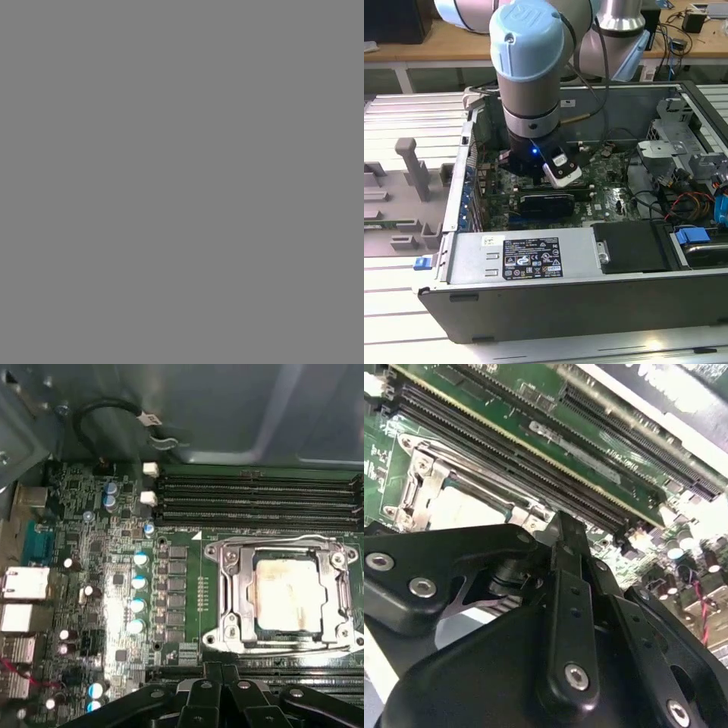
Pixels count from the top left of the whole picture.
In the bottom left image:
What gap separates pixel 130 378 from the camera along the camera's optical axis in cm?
15.0

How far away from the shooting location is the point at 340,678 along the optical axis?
0.175m

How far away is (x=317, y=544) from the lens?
0.194 metres

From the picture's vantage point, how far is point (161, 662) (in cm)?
18.2

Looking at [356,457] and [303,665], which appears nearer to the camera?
[303,665]

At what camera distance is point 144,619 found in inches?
7.43

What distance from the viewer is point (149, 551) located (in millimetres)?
200

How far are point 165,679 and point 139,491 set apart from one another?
121 mm

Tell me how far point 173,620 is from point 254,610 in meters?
0.050

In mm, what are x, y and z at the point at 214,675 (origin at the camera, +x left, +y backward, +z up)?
(-14, -127, -56)

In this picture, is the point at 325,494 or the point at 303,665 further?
the point at 325,494

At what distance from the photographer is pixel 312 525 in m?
0.200

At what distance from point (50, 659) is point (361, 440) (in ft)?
0.769

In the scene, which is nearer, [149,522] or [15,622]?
[15,622]

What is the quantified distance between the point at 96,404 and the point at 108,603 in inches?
4.52

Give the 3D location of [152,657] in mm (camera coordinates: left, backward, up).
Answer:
(18, -183, -68)

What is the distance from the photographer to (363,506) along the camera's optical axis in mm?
193
